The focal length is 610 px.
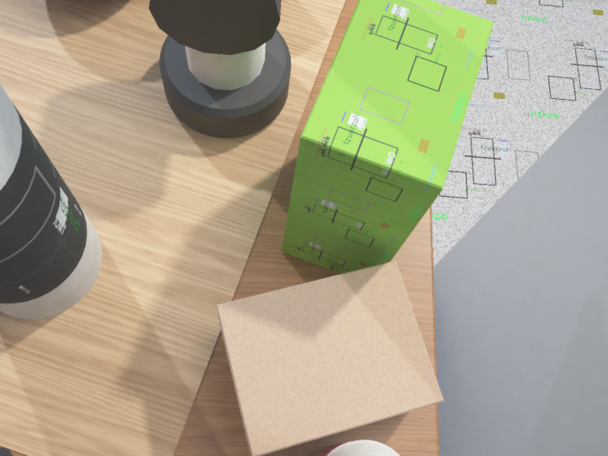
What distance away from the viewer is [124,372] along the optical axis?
365mm

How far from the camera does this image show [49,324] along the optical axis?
1.217ft

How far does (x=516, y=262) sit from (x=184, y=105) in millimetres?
637

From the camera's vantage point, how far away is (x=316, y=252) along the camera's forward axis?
37.8 cm

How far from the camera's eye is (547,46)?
1642 millimetres

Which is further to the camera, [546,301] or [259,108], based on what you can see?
[546,301]

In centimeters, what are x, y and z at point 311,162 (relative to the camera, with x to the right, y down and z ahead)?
(0.3, -3.0, 27.5)

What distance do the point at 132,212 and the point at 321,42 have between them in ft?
0.628

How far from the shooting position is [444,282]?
1230 mm

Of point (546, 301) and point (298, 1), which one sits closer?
point (298, 1)

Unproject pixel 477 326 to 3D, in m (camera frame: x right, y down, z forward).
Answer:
(0.291, 0.165, 1.026)

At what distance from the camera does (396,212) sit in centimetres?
29.0

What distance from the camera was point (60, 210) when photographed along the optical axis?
0.991 feet

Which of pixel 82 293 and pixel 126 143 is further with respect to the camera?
pixel 126 143

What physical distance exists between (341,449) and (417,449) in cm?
10.1

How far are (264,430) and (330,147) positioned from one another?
0.138 m

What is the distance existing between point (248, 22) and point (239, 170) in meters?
0.121

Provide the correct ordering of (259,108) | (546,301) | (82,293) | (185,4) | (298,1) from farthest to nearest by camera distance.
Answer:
(546,301), (298,1), (259,108), (82,293), (185,4)

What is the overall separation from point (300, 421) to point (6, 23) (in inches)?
14.05

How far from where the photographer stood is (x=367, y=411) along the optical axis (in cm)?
30.0

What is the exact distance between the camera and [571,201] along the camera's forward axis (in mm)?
741

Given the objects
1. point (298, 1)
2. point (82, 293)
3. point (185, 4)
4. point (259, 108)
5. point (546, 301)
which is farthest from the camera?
point (546, 301)

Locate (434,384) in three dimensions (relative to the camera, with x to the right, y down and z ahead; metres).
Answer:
(0.065, 0.078, 0.307)
